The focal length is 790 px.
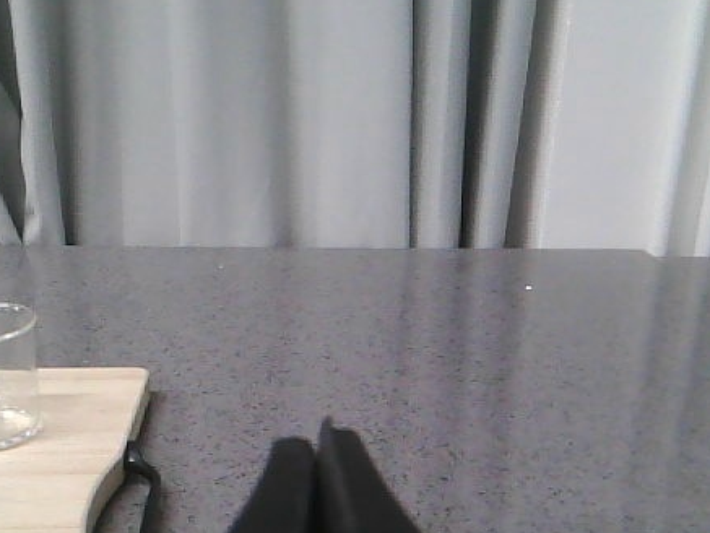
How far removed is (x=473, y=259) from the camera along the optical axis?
30.80 inches

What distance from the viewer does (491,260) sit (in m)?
0.778

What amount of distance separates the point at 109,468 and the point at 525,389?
0.265 m

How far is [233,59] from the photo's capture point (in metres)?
0.745

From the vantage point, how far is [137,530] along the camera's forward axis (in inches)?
14.16

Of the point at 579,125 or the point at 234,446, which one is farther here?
the point at 579,125

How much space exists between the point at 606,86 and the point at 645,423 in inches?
15.90

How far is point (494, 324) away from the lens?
0.620 metres

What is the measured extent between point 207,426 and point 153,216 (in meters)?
0.396

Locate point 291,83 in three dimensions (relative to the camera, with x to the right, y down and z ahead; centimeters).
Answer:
(-6.2, -17.7, 77.3)

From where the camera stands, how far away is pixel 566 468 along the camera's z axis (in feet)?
1.396

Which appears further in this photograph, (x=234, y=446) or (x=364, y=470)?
(x=234, y=446)

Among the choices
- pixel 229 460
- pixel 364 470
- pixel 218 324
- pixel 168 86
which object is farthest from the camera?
pixel 168 86

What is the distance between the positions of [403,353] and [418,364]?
0.79 inches

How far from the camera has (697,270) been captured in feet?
2.520

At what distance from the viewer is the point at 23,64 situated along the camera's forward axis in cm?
71.9

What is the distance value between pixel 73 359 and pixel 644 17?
0.587m

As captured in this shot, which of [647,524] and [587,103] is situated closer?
[647,524]

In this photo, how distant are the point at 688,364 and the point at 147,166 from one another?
520 mm

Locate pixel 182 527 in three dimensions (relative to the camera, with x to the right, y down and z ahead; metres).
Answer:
(-0.079, 0.120, 0.363)

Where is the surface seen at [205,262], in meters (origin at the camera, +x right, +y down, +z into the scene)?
(-0.141, -0.004, 0.744)

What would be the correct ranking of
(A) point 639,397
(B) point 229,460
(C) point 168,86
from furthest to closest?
(C) point 168,86, (A) point 639,397, (B) point 229,460

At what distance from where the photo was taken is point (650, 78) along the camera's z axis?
77.4 centimetres
